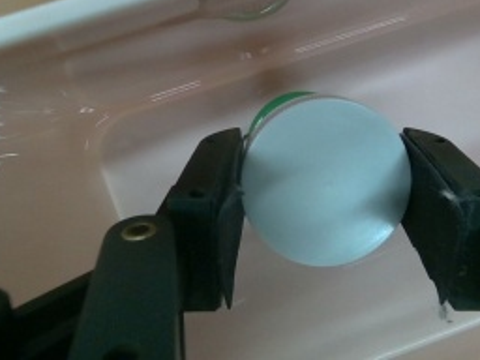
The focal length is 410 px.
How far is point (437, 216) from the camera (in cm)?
7.9
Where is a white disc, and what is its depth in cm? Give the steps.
Location: (325, 167)
Opposite edges: (326, 96), (326, 265)
Span in pixels = 265 - 96 = 169 px
True span ≈ 3.7 cm
Distance = focal length × true span / span in pixels = 410 × 3.7 / 169 = 9.0 cm
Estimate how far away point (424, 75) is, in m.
0.177
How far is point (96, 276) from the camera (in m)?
0.058
